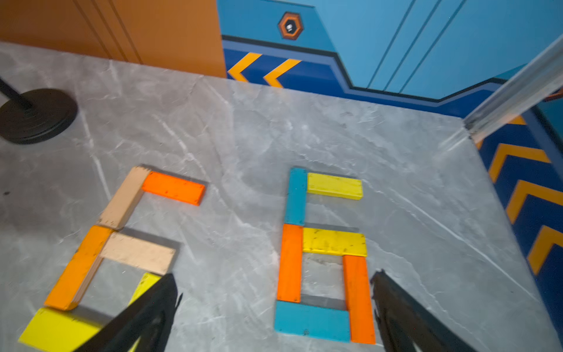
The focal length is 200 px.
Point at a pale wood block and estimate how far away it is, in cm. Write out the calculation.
Position in the image: (143, 254)
Edge pixels: (105, 243), (170, 263)
Size in the image = √((170 − 105)² + (263 − 243)²) = 68 px
Physical size ≈ 8.9 cm
Depth = focal length × physical size / size in the image = 200 × 8.9 / 68 = 26.2 cm
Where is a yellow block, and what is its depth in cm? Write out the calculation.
Position in the image: (321, 241)
Edge pixels: (303, 239), (366, 246)
Size in the image = √((366 − 303)² + (246 − 239)²) = 63 px
Physical size ≈ 9.1 cm
Depth = focal length × physical size / size in the image = 200 × 9.1 / 63 = 28.9 cm
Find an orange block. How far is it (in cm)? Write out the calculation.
Position in the image: (163, 185)
Edge pixels: (145, 180), (202, 196)
Size in the image = √((202 − 145)² + (196 − 180)²) = 59 px
Physical size ≈ 9.2 cm
Depth = focal length × physical size / size in the image = 200 × 9.2 / 59 = 31.2 cm
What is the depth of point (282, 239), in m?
0.278
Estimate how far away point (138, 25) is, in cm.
39.1
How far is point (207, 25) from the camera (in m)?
0.377
